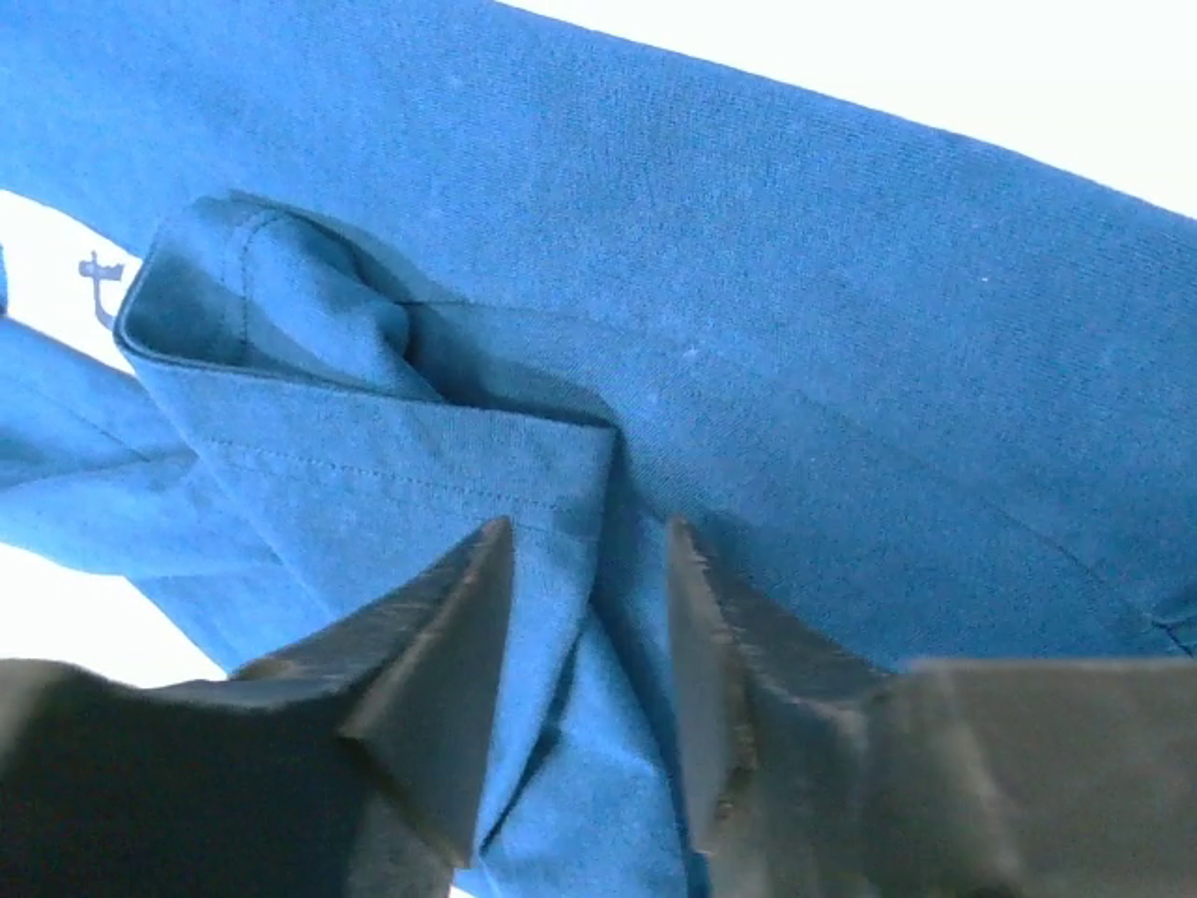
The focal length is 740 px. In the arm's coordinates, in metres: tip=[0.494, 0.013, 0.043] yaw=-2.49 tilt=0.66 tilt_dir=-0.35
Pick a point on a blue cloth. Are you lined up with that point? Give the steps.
Blue cloth: at (489, 260)
Spot straight below the gripper: (613, 512)
Gap right in the picture ~ -0.028 m
Gap up in the picture ~ 0.052 m
Picture right, in the arm's axes = (cos(yaw), sin(yaw)) = (cos(-2.49), sin(-2.49)) = (-0.795, -0.606)
Picture up, in the arm's axes = (-sin(yaw), cos(yaw)) = (0.606, -0.795)
Move = gap right * picture right + gap up * picture up = -0.028 * (-0.795, -0.606) + 0.052 * (0.606, -0.795) = (0.054, -0.024) m
Goal = tip + move = (0.494, 0.013) + (0.054, -0.024) = (0.548, -0.011) m
Length of the move = sqrt(0.054**2 + (-0.024)**2) = 0.059 m
Lined up (within 0.02 m)? 0.059 >= 0.02, so no
